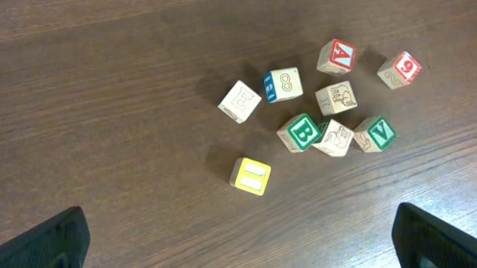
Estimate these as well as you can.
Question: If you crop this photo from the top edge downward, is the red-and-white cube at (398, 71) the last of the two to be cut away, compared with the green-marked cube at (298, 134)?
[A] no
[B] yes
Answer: A

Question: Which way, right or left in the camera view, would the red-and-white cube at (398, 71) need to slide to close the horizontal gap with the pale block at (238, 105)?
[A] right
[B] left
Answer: B

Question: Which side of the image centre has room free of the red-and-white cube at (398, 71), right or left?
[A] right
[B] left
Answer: B

